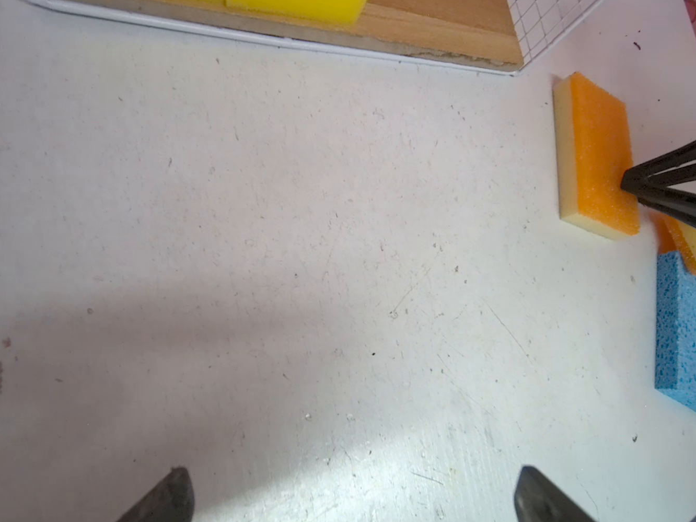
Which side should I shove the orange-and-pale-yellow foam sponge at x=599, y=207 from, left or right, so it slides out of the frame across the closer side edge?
Left
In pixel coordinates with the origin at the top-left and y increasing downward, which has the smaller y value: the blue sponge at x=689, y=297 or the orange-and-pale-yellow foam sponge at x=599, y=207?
The orange-and-pale-yellow foam sponge
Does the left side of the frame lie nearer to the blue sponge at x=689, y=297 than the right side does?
No
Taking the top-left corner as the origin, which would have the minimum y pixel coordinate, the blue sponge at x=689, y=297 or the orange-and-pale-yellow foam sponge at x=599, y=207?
The orange-and-pale-yellow foam sponge
